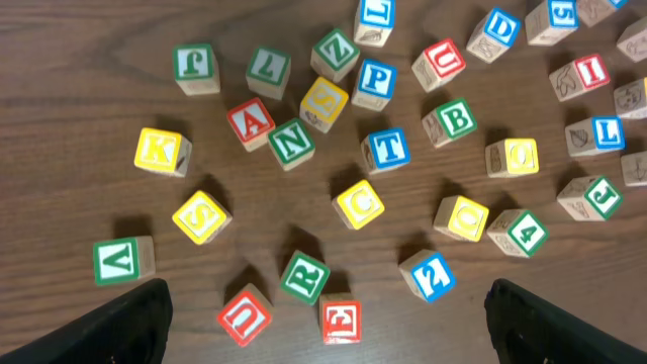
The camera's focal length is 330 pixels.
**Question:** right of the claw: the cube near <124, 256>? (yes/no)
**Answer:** No

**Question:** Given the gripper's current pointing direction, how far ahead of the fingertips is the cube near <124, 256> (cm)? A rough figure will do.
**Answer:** 12 centimetres

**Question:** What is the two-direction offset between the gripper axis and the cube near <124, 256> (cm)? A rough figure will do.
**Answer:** 15 centimetres to the left; 8 centimetres down

